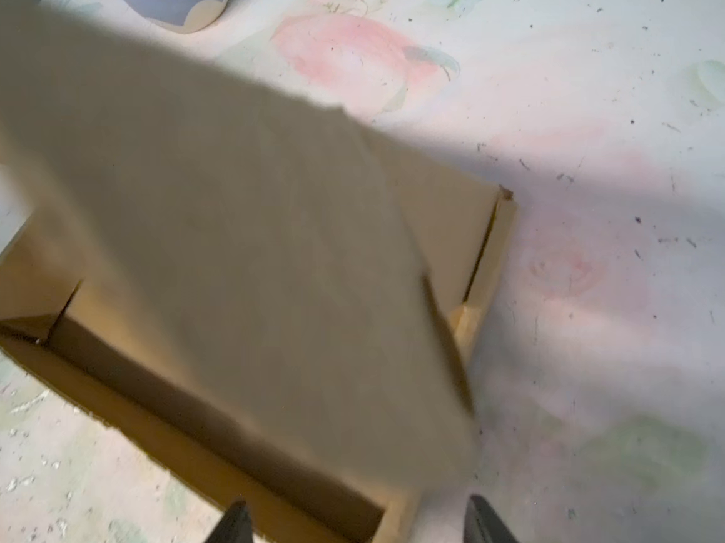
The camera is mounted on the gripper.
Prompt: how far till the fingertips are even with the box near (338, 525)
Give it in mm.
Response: Roughly 72 millimetres.

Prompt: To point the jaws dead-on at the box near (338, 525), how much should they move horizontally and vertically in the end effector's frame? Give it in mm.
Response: Left: 5 millimetres and down: 108 millimetres.

